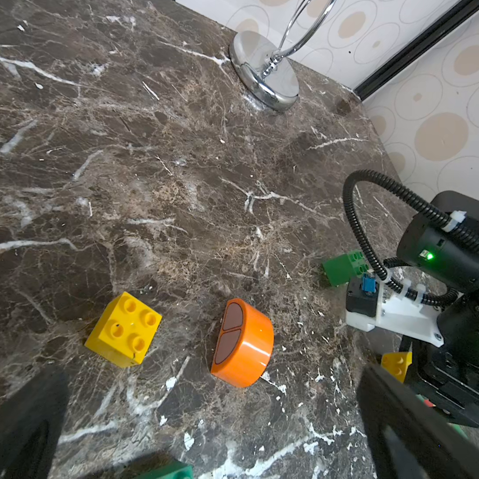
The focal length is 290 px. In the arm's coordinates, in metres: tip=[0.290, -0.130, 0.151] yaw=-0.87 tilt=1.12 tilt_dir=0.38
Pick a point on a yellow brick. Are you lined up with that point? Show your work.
Yellow brick: at (123, 328)
Spot straight below the gripper: (95, 397)
Offset right in the image ≈ -0.001 m
Offset up in the image ≈ 0.033 m
Image right, in the arm's axes = (cos(yaw), sin(yaw)) = (cos(-0.87), sin(-0.87)) = (0.645, -0.764)
Image up, in the arm's axes = (-sin(yaw), cos(yaw)) = (0.764, 0.645)
Move = offset right × image right + offset up × image up = -0.001 × (0.645, -0.764) + 0.033 × (0.764, 0.645) = (0.025, 0.022) m
Target = tip + move = (0.290, -0.130) + (0.025, 0.022) = (0.315, -0.108) m
Length of the move = √(0.025² + 0.022²) = 0.033 m
Lined up (within 0.02 m)? 0.033 ≥ 0.02, so no
